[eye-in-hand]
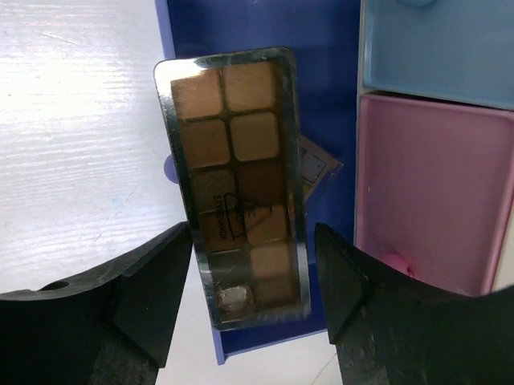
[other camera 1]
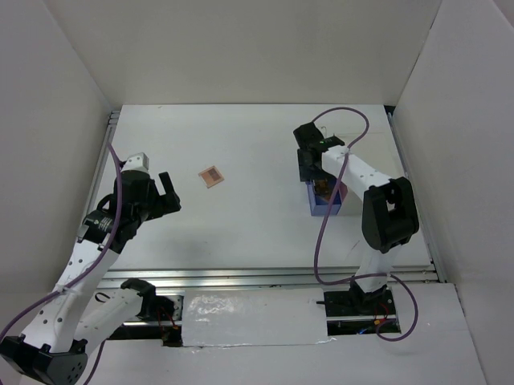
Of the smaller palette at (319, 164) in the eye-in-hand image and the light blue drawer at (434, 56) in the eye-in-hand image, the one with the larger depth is the smaller palette.
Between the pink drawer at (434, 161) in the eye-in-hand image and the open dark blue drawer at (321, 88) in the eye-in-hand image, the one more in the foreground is the pink drawer.
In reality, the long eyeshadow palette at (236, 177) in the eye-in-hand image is 1.9 in wide.
